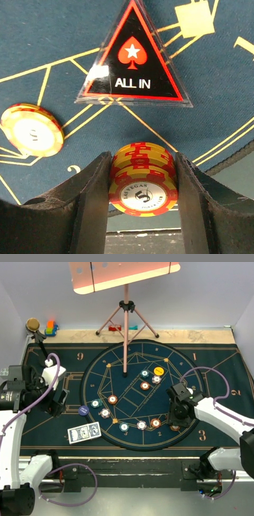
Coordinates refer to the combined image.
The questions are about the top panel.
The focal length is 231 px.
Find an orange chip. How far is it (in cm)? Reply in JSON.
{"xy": [32, 130], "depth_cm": 15.3}
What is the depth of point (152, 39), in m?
0.115
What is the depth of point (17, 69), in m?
0.136
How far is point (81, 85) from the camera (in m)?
0.140
